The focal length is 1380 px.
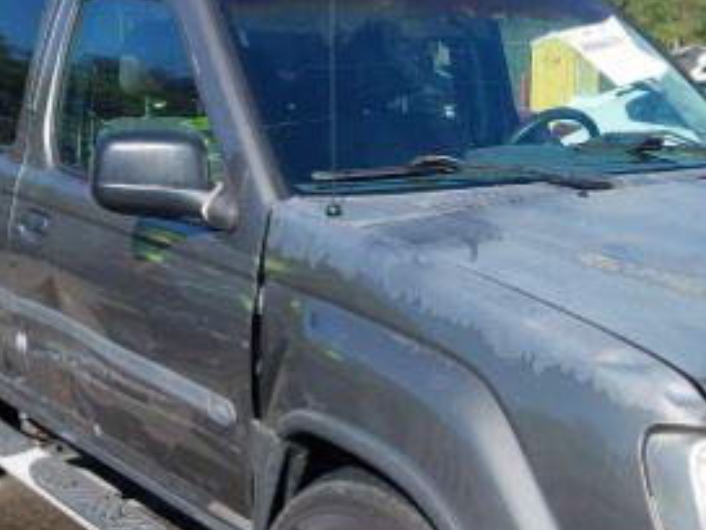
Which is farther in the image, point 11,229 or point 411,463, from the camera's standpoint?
point 11,229

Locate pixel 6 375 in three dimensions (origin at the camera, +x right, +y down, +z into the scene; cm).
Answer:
(-115, 37, 477)

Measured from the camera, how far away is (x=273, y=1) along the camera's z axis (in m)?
3.69

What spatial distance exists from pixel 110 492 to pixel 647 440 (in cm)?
239

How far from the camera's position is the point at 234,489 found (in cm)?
349

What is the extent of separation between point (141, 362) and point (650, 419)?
5.90ft

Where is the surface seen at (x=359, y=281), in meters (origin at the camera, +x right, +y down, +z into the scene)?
(0.02, 0.04, 2.93)

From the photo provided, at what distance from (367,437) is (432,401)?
0.77 ft

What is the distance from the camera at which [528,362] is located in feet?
8.21

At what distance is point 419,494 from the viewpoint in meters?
2.66

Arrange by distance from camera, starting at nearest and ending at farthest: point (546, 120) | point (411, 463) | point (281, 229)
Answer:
point (411, 463), point (281, 229), point (546, 120)

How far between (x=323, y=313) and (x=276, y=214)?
1.05ft

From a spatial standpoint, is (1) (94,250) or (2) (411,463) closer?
(2) (411,463)

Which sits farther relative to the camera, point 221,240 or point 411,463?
point 221,240

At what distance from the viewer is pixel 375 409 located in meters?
2.81

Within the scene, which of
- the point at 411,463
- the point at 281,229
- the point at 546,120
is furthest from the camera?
the point at 546,120

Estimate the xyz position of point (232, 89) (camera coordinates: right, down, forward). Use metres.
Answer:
(-0.29, -0.42, 3.46)

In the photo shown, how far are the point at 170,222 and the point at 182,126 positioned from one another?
9.7 inches

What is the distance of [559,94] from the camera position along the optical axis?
13.2ft

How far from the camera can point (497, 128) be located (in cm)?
379

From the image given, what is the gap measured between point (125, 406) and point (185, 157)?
3.06 feet

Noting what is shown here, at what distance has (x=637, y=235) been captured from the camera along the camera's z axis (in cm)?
305

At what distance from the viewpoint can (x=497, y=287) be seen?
2.71m
